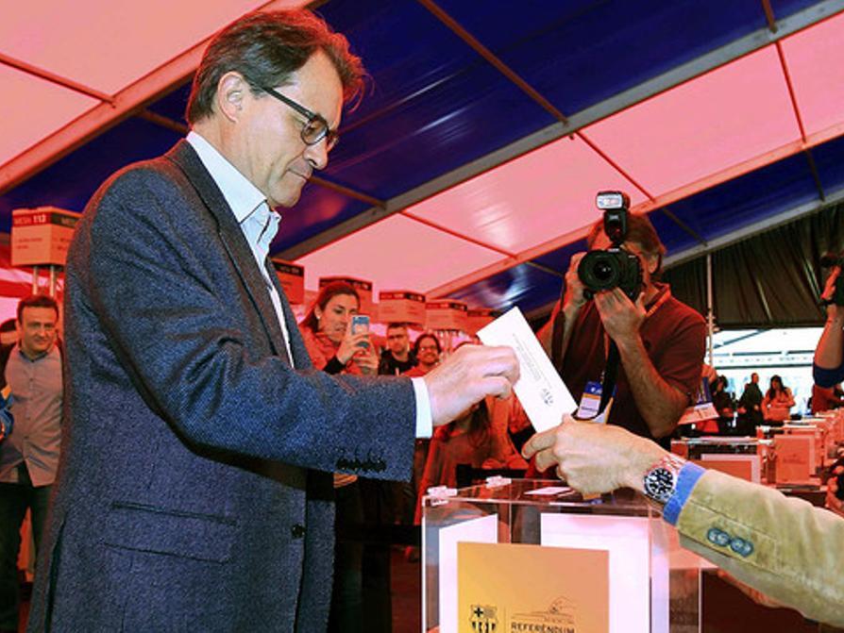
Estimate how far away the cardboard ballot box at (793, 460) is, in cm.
469.1
